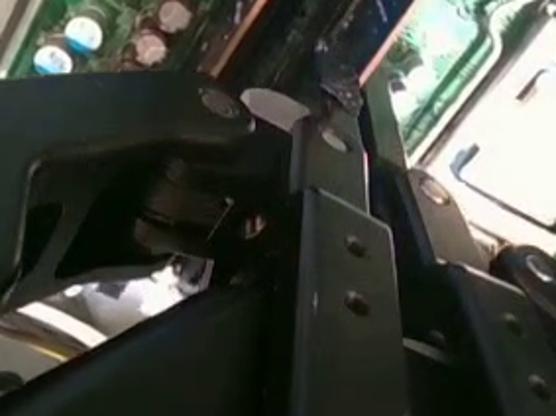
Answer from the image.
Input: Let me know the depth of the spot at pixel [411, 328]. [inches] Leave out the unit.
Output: 4.0
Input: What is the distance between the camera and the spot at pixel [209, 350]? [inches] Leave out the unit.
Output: 3.1
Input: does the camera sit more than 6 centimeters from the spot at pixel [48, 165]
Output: Yep
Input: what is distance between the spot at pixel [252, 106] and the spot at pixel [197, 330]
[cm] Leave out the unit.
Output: 5.2
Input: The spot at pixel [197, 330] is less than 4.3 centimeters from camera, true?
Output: Nope
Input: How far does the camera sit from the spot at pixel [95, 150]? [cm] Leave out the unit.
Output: 9.4
